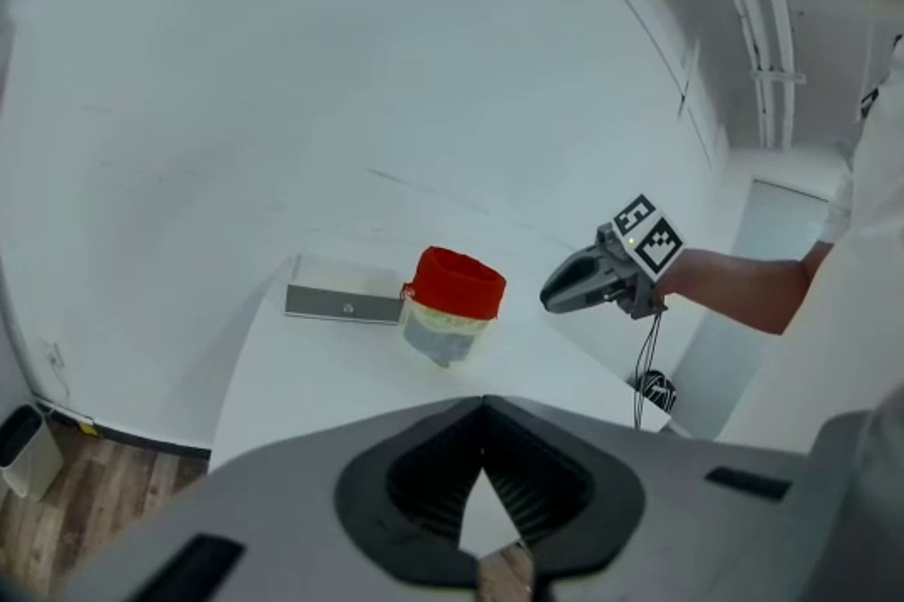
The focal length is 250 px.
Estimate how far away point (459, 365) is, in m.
0.478
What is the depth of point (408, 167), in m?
0.562
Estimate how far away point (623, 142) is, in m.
0.878
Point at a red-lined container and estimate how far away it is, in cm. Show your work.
Position in the image: (452, 295)
Opposite edges: (408, 283), (485, 328)
Size in pixels = √((485 - 408)² + (328 - 283)²) = 89 px
Actual size ≈ 16.6 cm
Distance = focal length · actual size / size in pixels = 250 · 16.6 / 89 = 46.6 cm
